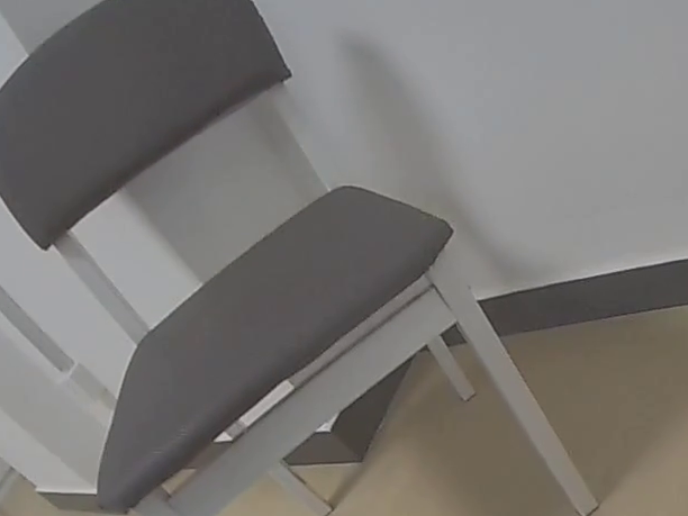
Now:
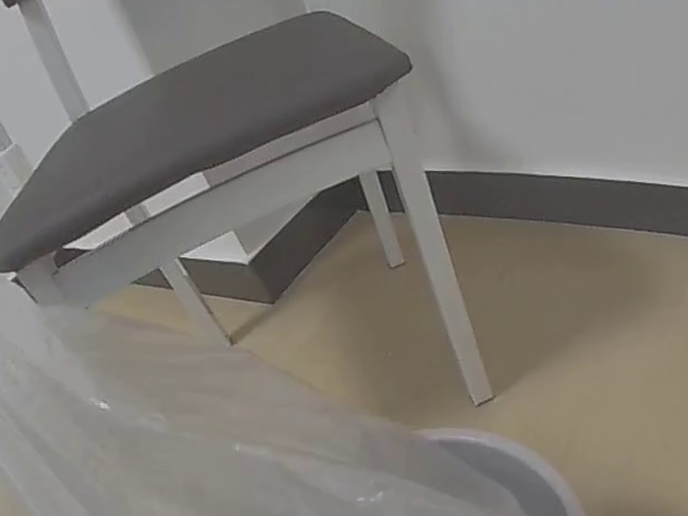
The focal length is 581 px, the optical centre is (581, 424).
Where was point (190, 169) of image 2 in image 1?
[275, 379]
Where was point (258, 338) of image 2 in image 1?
[354, 499]
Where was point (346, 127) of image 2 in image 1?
[407, 301]
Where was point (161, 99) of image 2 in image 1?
[221, 311]
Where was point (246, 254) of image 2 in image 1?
[327, 423]
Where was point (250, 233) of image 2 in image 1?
[332, 410]
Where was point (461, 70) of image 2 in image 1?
[482, 202]
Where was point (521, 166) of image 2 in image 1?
[561, 275]
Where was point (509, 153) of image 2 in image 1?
[548, 266]
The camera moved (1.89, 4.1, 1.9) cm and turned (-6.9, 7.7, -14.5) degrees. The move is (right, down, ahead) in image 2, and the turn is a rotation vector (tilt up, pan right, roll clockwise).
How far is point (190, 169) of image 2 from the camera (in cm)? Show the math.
In image 1: (275, 379)
Lens distortion: too large to triangulate
Depth by eye ≈ 37.0 cm
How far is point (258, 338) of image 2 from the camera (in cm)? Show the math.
In image 1: (354, 499)
Lens distortion: too large to triangulate
Depth by eye ≈ 88.8 cm
